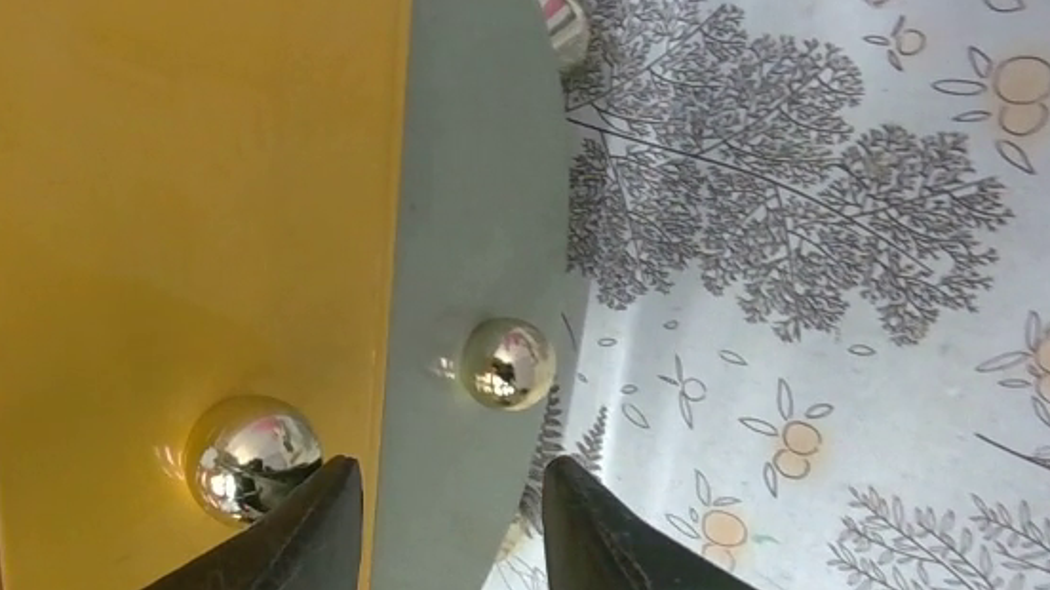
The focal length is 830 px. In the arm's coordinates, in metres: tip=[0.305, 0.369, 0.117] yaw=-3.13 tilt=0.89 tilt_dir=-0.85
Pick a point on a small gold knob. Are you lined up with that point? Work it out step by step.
Small gold knob: at (522, 372)
Where the gripper would land, going straight down: (697, 360)
Gap right in the image: about -0.019 m
Gap up in the image: about 0.006 m
Image right, in the arm's axes = (cos(yaw), sin(yaw)) = (cos(-3.13), sin(-3.13)) = (-1.000, -0.012)
Image up, in the arm's axes = (-sin(yaw), cos(yaw)) = (0.012, -1.000)
Move = gap right * image right + gap up * image up = -0.019 * (-1.000, -0.012) + 0.006 * (0.012, -1.000) = (0.019, -0.006) m
New position = tip + move = (0.305, 0.369) + (0.019, -0.006) = (0.324, 0.363) m
Distance to move = sqrt(0.019^2 + (-0.006)^2) = 0.01992 m
Lined up (within 0.02 m)? 0.01992 < 0.02, so yes
